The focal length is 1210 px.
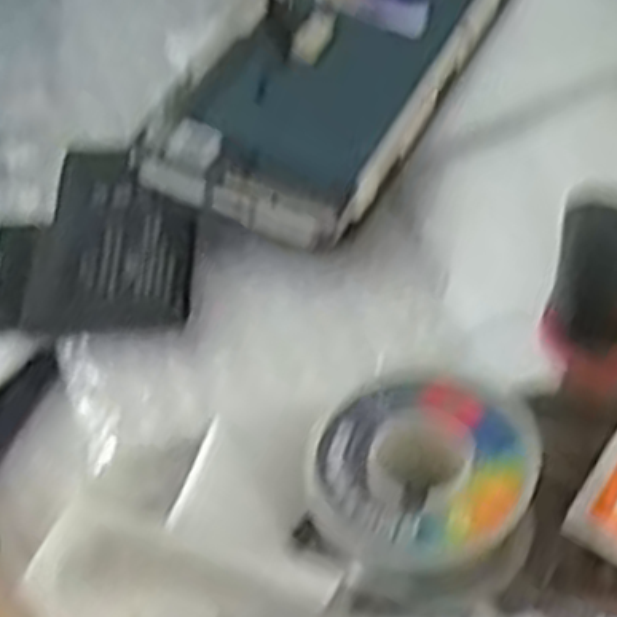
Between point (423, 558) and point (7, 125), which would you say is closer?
point (423, 558)

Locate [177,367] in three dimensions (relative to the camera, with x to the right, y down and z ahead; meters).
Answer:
(-0.032, 0.015, 0.306)

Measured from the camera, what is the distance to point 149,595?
0.897ft

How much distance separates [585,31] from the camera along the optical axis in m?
0.370

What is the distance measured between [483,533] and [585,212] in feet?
0.257

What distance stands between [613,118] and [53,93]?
6.48 inches

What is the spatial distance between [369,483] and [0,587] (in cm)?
8.7

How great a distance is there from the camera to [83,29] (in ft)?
1.234

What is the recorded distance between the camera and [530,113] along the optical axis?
0.349 meters

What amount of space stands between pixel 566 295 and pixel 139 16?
0.163 metres

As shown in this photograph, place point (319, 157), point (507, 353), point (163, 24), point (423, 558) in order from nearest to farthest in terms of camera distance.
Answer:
point (423, 558) → point (507, 353) → point (319, 157) → point (163, 24)

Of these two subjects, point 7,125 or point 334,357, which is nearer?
point 334,357

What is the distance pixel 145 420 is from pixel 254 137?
87mm

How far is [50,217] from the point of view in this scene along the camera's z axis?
33.5 cm

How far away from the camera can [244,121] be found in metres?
0.341

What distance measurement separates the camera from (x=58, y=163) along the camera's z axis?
0.344 meters

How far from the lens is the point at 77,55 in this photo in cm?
37.2

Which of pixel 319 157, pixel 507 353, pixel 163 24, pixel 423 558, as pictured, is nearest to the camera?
pixel 423 558

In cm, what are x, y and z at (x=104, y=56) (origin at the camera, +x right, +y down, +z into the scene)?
(-5.9, -7.4, 36.5)

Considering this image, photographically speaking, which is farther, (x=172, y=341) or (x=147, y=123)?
(x=147, y=123)

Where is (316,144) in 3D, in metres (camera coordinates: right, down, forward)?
(0.002, -0.045, 0.336)

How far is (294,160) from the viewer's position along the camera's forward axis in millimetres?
332

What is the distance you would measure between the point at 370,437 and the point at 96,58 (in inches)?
6.00
